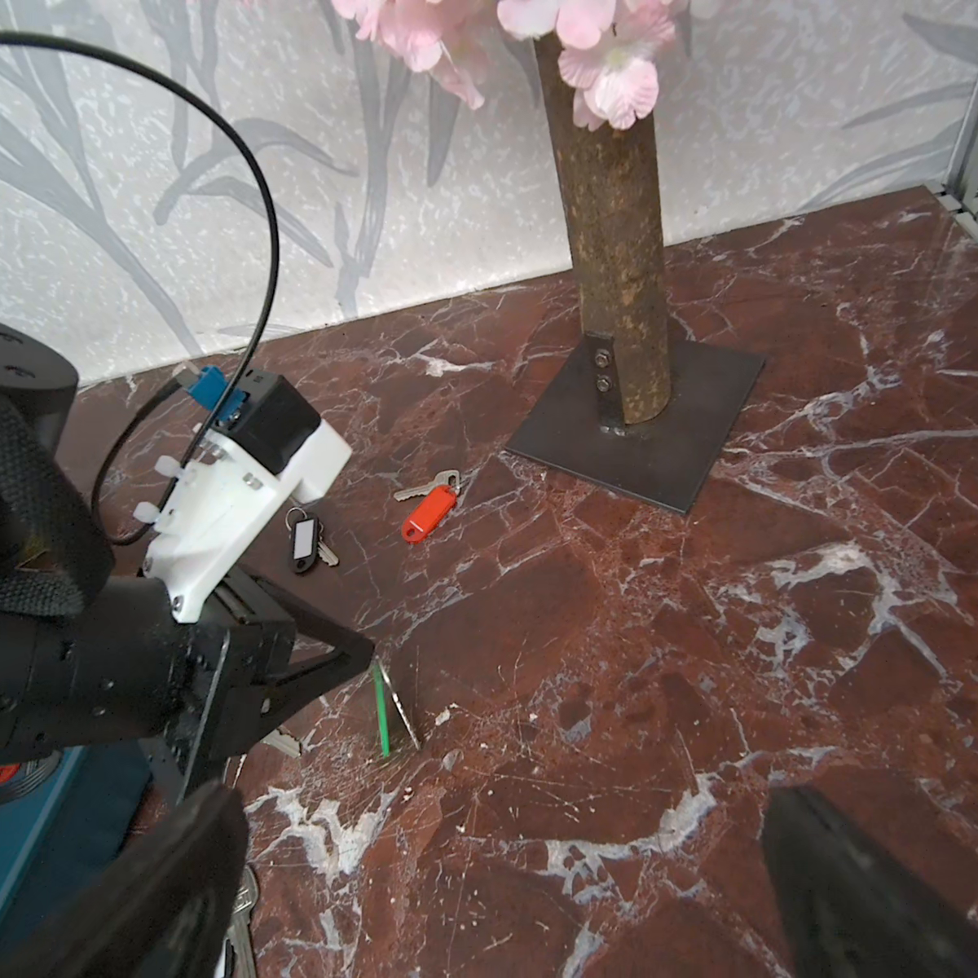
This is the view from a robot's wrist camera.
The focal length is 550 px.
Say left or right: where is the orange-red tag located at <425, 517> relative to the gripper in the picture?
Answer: left
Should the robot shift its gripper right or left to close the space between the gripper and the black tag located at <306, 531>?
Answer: left
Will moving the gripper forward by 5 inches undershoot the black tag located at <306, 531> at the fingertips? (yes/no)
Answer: yes
